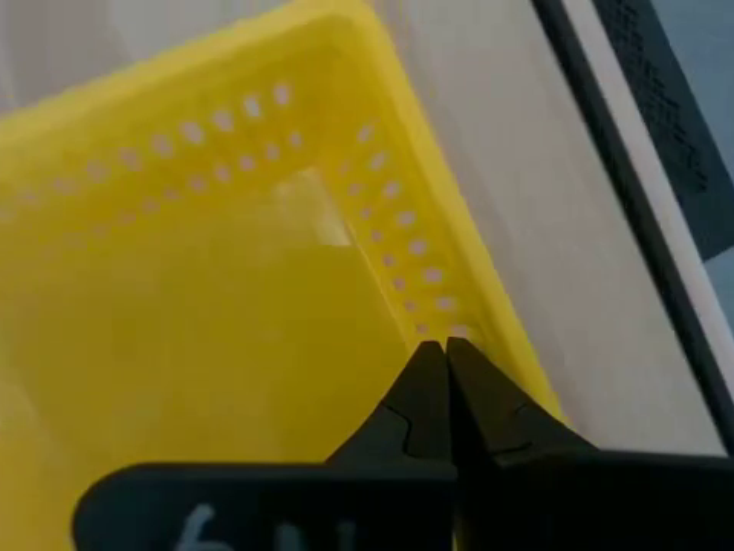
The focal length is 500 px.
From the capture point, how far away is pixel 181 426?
0.151m

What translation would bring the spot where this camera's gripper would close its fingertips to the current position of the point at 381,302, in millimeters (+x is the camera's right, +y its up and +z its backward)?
(-10, 10, -51)

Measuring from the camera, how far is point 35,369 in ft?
0.488

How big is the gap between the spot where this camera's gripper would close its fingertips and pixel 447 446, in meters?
0.047

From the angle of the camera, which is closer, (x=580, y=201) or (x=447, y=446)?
(x=447, y=446)

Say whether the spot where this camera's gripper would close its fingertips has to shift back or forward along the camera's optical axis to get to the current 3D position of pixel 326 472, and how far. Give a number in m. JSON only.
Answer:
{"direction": "back", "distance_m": 0.073}

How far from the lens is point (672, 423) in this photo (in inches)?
6.87

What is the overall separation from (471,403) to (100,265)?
125 mm

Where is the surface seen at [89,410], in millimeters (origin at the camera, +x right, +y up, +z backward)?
(-83, -40, -150)

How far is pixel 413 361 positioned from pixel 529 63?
0.410 feet

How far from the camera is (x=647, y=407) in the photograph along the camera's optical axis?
0.563 ft

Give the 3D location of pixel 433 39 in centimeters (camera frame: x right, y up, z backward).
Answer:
(2.2, 7.7, -16.0)

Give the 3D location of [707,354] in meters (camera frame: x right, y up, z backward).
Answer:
(0.135, -0.031, -0.188)

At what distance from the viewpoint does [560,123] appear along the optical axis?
6.60 inches

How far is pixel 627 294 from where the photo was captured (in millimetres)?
170

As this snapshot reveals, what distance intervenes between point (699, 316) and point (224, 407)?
18.2 cm

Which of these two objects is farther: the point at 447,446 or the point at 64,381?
the point at 64,381

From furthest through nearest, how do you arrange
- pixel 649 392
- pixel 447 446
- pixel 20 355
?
pixel 649 392 > pixel 20 355 > pixel 447 446

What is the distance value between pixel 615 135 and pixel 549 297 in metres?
0.070

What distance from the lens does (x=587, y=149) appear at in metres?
0.171

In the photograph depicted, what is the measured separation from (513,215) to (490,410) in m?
0.105

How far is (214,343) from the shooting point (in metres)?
0.153

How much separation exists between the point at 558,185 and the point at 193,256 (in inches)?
4.82

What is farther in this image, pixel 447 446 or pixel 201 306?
pixel 201 306

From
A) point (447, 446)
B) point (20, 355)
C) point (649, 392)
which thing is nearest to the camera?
point (447, 446)

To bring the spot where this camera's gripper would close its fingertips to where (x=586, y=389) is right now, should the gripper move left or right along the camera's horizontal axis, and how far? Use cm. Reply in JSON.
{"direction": "right", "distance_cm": 6.1}

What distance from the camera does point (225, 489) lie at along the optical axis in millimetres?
35
